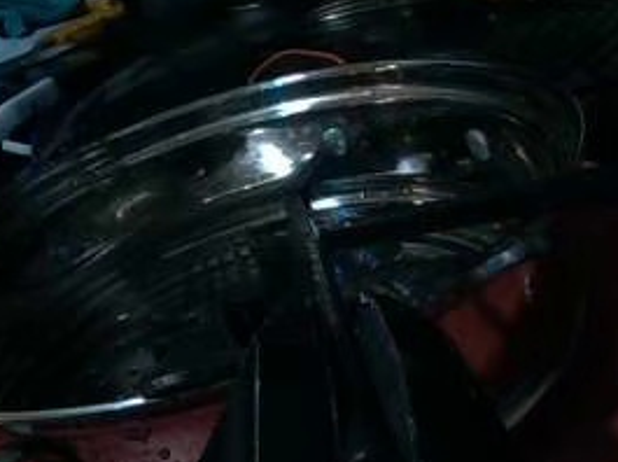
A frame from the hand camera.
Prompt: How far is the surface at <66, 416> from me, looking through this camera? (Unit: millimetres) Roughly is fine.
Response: around 162 mm

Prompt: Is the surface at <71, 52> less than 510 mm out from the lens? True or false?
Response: false

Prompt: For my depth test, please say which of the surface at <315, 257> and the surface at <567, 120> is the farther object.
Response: the surface at <567, 120>

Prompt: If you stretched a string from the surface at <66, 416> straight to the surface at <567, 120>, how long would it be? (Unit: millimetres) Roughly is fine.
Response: around 118 mm

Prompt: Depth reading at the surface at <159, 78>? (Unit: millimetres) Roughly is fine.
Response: around 557 mm

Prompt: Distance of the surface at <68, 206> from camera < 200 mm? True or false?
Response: false

